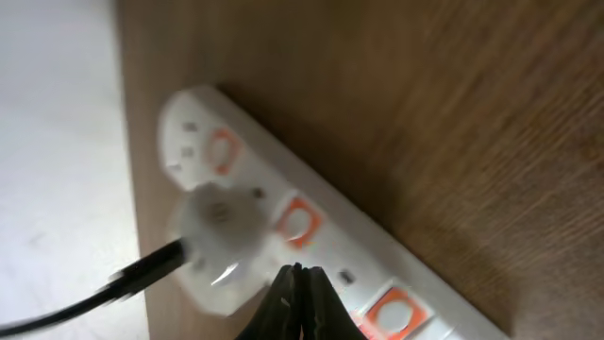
1. From the camera's point of view, which is nearer: the spot at (174,194) or the socket near (335,240)?
the socket near (335,240)
2. Please compute the straight-line distance between the socket near (335,240) and the spot at (304,178).
approx. 1.2in
3. how far apart the spot at (154,59) and the spot at (299,284)
approx. 7.6in
4. Depth comparison between the spot at (51,56) and the spot at (299,284): which is farther?
the spot at (51,56)
5. the depth at the spot at (448,194)?
approx. 4.4in
6. So how far away from us is the spot at (154,59) in this picture?
approx. 8.2in
